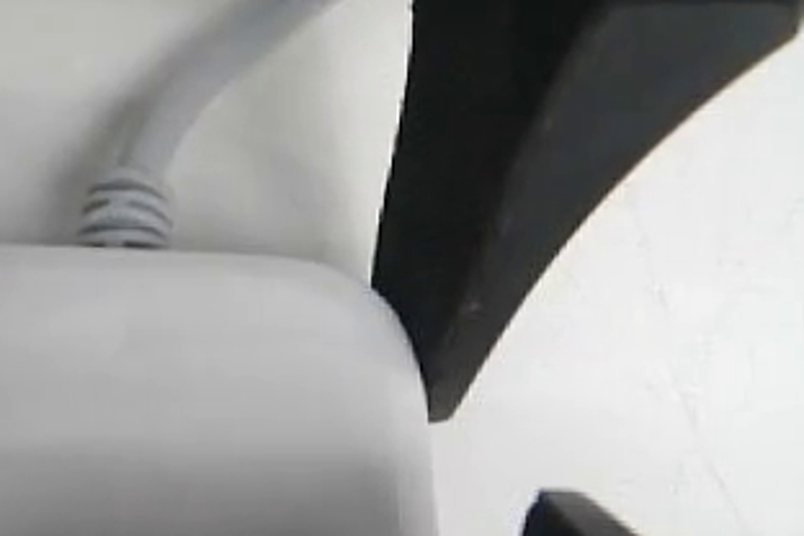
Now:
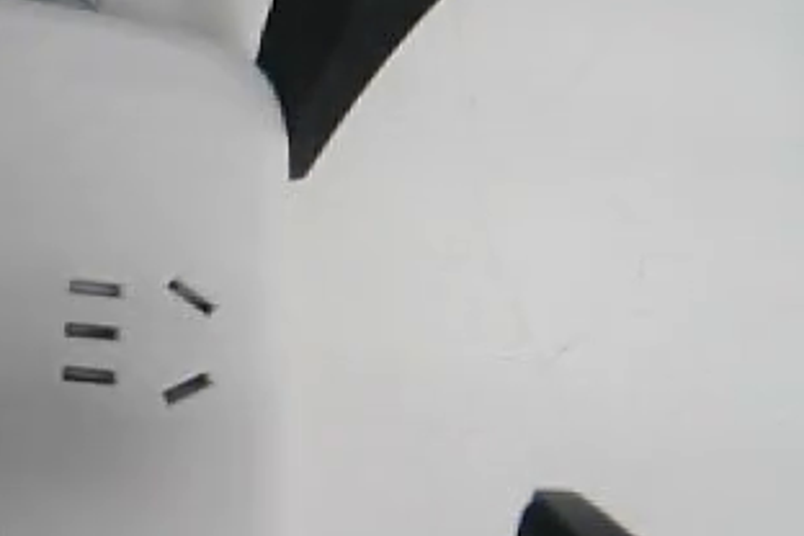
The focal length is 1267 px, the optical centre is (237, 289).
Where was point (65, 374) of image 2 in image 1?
out of view
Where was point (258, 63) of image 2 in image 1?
[375, 286]
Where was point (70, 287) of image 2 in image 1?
out of view
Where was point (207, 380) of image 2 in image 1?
out of view
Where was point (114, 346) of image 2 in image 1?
out of view
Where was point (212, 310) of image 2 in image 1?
out of view
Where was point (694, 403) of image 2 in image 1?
out of view
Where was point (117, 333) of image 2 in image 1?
out of view
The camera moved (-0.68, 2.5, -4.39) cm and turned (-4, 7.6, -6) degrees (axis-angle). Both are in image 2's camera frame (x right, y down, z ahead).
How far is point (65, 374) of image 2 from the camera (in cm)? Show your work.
Match in image 1: out of view, so can't triangulate
Estimated depth: about 17.5 cm
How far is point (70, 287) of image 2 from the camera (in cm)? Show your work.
Match in image 1: out of view, so can't triangulate
Estimated depth: about 17.9 cm
